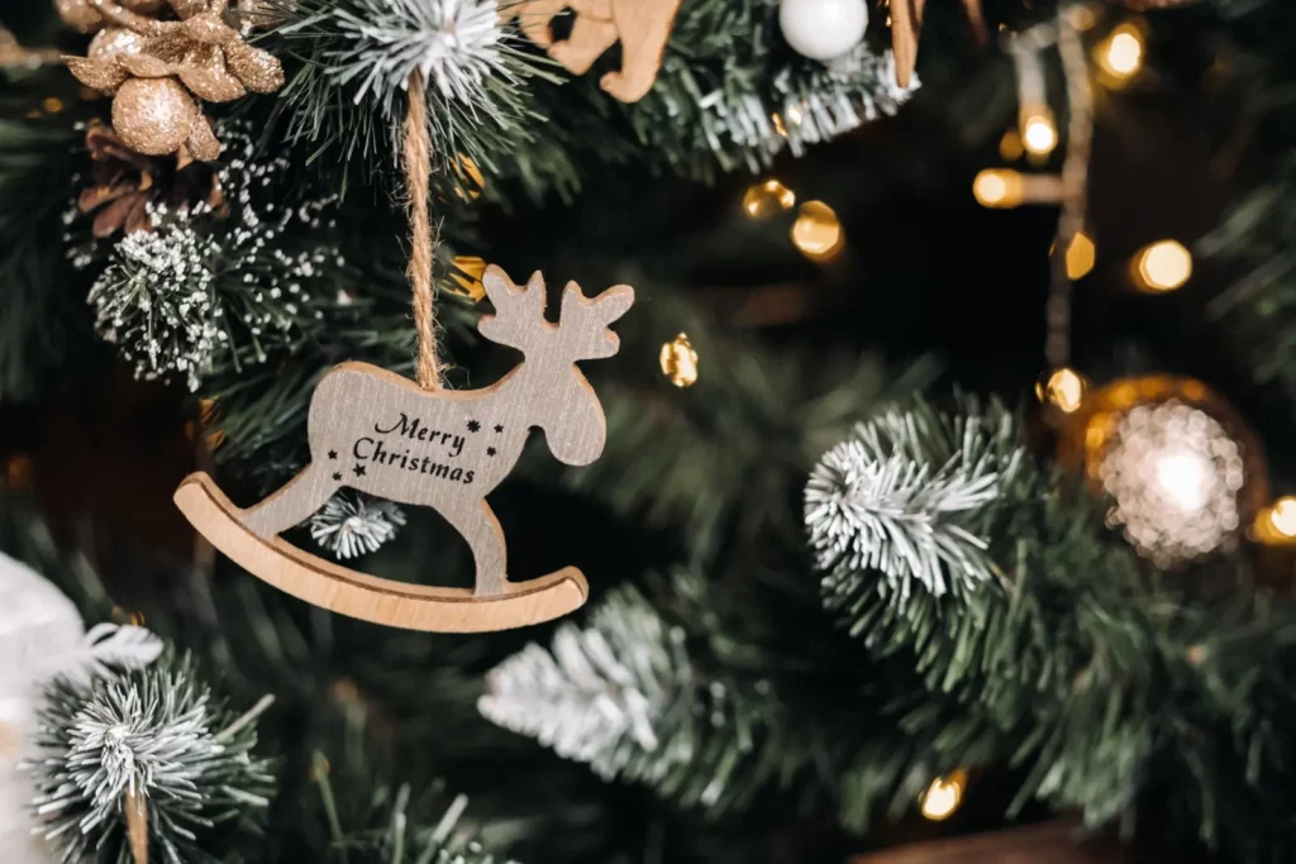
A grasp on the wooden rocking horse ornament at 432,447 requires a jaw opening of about four inches.
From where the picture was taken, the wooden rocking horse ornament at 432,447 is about thirteen inches away.
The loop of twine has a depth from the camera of twelve inches.
